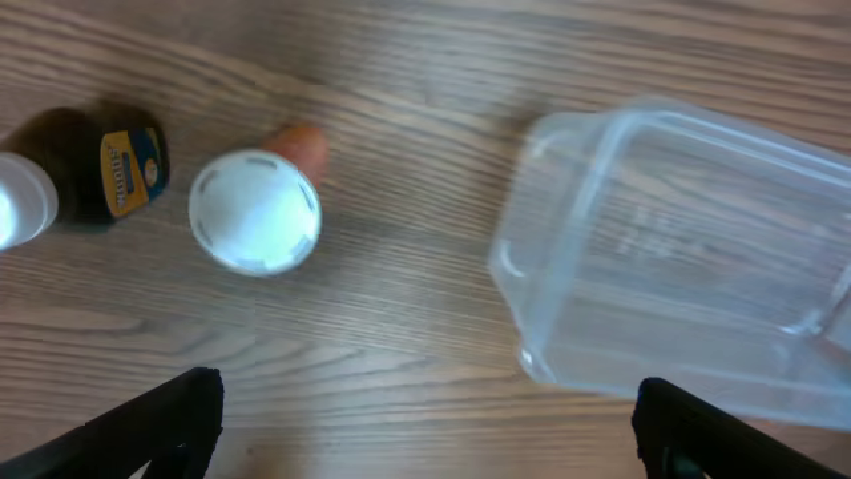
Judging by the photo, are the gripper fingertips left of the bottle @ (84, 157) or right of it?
right
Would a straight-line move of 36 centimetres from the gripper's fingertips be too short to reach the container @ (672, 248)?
no
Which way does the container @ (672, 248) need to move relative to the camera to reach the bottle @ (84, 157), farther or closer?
closer
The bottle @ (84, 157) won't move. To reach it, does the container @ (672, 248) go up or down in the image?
up
